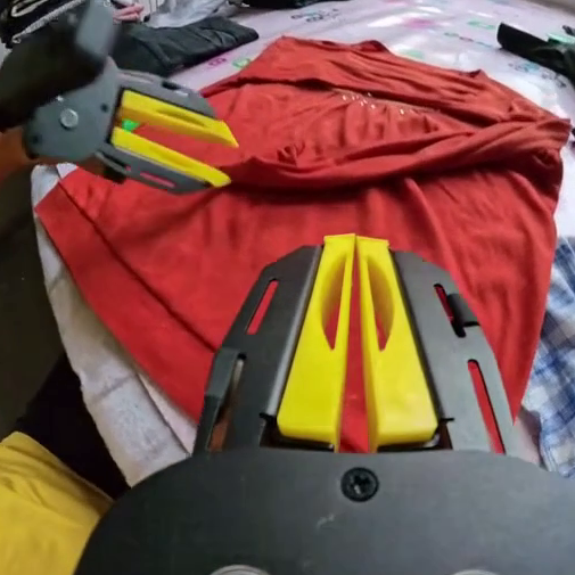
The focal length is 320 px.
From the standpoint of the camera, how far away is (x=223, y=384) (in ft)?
0.248

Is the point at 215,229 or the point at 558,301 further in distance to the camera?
the point at 215,229

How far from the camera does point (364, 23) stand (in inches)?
28.65

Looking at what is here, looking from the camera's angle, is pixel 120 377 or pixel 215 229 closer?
pixel 120 377

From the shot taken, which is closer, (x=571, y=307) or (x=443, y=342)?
(x=443, y=342)

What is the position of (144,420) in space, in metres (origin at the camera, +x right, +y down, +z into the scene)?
(-0.122, 0.112, 0.249)

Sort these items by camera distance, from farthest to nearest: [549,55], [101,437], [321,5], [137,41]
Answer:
[321,5] > [137,41] > [549,55] > [101,437]

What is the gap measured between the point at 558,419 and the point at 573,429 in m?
0.017

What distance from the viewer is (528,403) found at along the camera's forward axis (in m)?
0.192

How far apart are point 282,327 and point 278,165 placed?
0.287 m

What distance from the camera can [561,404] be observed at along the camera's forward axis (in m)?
0.183

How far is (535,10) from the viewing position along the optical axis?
2.731 ft

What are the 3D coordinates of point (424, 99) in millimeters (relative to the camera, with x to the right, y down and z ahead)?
(206, -291, 408)

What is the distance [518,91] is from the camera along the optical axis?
425mm

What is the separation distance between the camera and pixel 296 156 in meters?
0.386

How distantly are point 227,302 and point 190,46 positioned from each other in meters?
0.748

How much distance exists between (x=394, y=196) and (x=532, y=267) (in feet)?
0.540

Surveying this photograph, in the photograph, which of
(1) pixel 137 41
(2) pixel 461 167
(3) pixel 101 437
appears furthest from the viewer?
(1) pixel 137 41

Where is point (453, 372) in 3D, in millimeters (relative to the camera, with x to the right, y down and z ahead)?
(38, 21, 68)

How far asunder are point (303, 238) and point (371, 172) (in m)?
0.111

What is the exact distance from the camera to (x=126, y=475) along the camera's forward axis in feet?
0.759

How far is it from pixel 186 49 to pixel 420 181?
0.707 m

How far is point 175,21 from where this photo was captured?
100.4 cm
